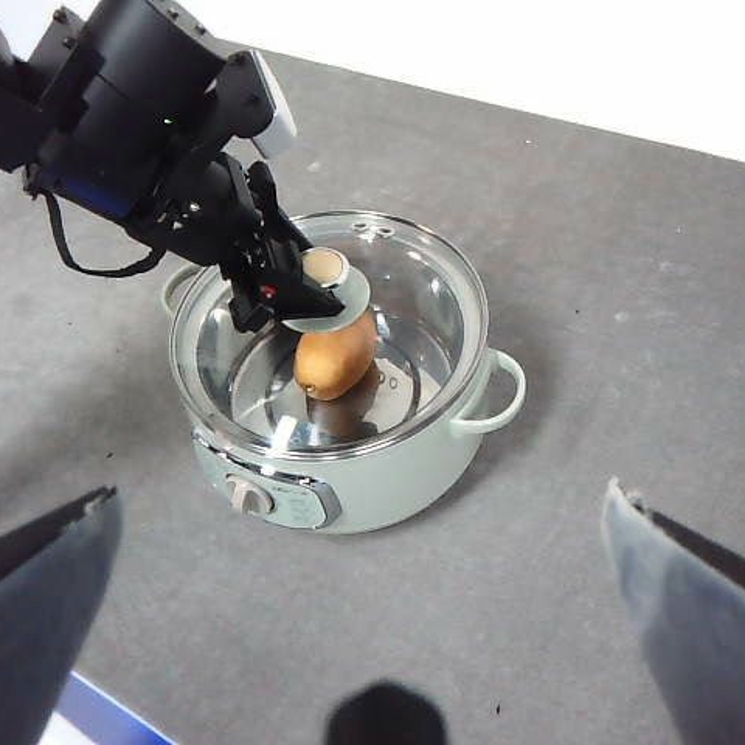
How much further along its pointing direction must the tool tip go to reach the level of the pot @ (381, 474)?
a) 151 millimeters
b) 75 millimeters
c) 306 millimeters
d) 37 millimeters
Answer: c)
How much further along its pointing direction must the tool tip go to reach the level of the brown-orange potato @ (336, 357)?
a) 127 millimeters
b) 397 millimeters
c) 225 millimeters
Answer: b)
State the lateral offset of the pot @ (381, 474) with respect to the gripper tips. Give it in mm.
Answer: 3 millimeters to the right.
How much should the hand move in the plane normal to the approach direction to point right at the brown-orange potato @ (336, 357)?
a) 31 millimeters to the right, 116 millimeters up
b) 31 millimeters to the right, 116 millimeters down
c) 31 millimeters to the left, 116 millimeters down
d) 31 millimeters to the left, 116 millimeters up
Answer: c)
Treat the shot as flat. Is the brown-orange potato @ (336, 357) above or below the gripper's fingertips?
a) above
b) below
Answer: a)
